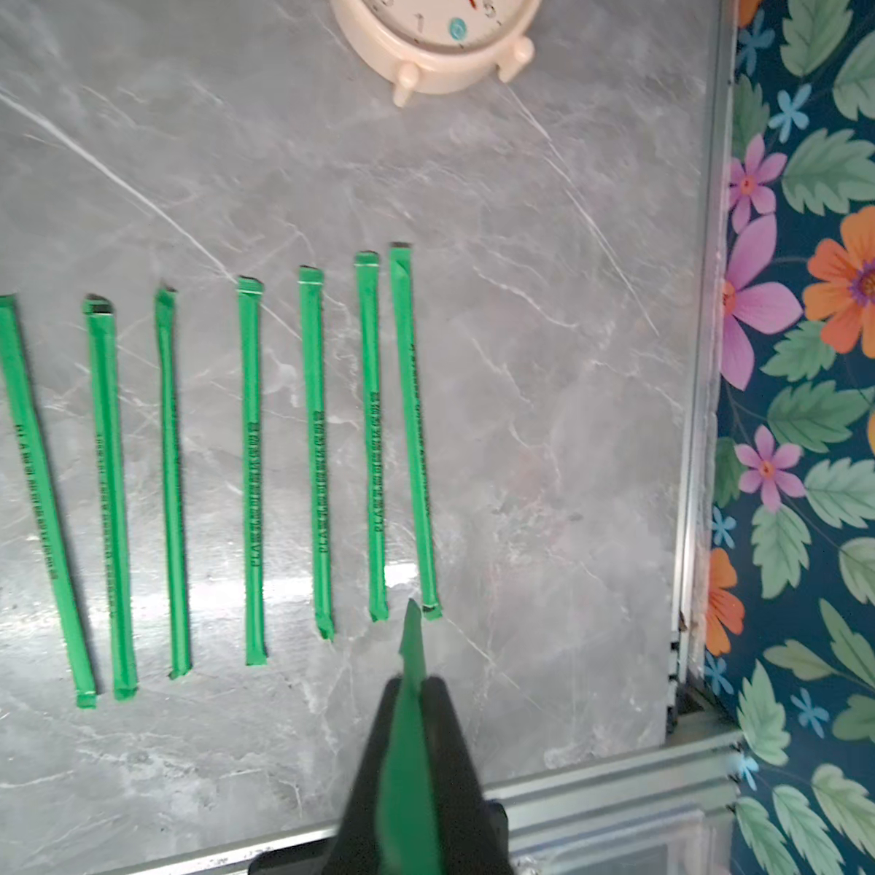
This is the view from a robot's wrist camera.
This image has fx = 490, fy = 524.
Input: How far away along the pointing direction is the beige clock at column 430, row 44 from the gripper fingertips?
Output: Still 10.2 inches.
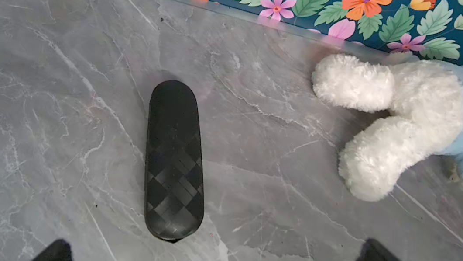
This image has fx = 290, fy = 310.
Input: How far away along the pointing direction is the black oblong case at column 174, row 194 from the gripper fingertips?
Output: Still 6.1 inches.
